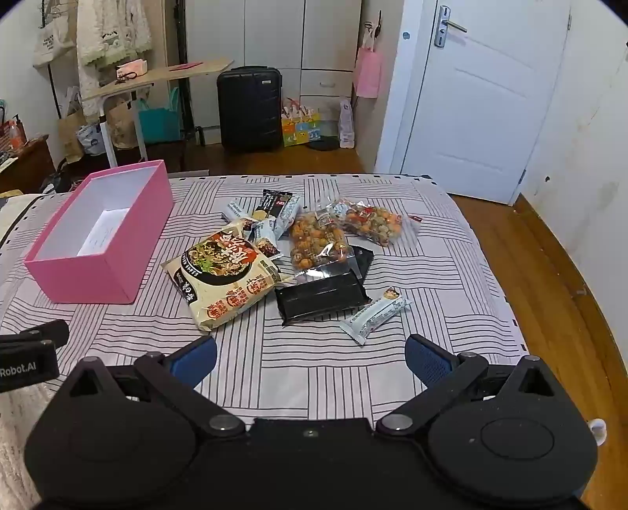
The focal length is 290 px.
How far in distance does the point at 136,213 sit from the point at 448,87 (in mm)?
1414

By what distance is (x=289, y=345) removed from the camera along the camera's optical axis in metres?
0.378

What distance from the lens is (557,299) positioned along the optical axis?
1.063 m

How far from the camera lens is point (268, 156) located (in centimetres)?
169.9

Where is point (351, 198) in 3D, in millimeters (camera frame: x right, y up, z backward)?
(89, 161, -621)

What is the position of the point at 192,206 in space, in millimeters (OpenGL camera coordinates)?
(-254, 144, -589)

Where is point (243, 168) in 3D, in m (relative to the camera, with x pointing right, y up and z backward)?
(-0.380, 0.597, -1.581)

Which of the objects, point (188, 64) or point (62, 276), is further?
point (188, 64)

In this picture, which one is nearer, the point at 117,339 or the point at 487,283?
the point at 117,339

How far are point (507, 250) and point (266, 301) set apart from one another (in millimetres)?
1396

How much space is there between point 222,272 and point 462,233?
0.491 meters

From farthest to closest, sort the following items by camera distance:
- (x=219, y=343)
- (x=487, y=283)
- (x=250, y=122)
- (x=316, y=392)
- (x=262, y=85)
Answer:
(x=250, y=122) → (x=262, y=85) → (x=487, y=283) → (x=219, y=343) → (x=316, y=392)

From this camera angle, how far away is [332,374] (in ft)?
1.161

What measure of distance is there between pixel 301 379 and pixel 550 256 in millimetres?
1658

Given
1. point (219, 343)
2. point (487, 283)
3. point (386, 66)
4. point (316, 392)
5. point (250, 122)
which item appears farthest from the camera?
point (250, 122)

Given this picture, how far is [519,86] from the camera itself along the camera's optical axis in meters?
0.998

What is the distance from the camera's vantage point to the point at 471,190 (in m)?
1.518

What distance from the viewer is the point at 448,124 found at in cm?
123.7

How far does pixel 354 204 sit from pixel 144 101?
5.599ft

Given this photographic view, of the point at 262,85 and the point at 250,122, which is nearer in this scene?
the point at 262,85

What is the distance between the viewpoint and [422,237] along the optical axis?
53.7cm

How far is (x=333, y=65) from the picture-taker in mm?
1539

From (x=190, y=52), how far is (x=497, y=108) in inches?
69.59
